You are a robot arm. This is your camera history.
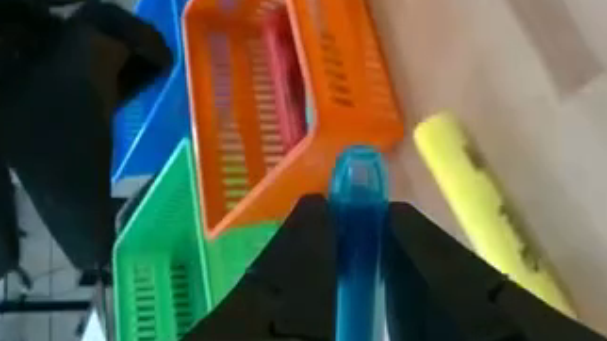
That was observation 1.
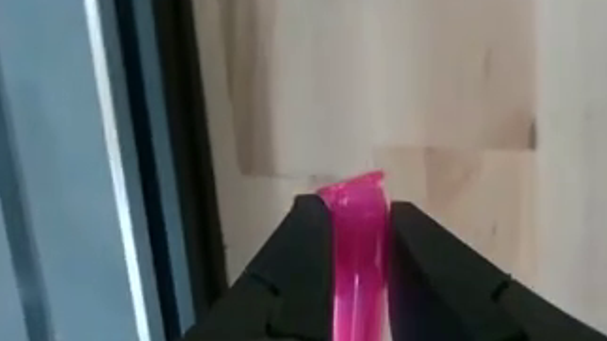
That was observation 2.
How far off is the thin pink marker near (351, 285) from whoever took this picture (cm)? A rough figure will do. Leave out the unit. 10
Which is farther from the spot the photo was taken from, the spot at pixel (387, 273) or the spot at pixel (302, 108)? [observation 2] spot at pixel (302, 108)
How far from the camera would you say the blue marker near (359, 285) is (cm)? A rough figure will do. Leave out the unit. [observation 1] 10
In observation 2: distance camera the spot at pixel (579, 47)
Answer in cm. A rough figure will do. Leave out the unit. 14
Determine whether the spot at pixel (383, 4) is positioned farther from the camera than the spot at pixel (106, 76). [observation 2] No
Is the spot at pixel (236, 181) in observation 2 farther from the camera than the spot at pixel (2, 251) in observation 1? Yes
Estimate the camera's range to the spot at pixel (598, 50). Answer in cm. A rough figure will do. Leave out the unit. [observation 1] 19
